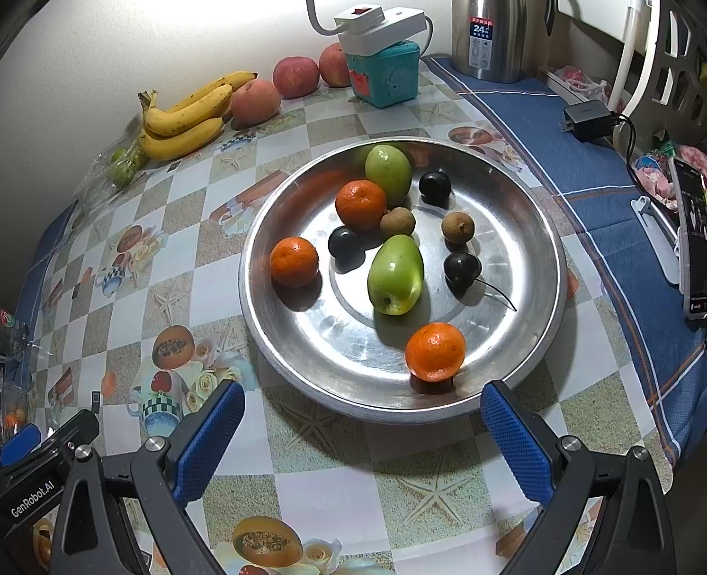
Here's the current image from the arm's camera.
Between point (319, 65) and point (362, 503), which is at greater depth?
point (319, 65)
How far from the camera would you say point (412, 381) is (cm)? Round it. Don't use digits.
seventeen centimetres
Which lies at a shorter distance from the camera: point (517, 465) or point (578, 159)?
point (517, 465)
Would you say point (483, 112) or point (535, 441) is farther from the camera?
point (483, 112)
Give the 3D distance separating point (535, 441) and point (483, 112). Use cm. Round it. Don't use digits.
thirty-eight centimetres
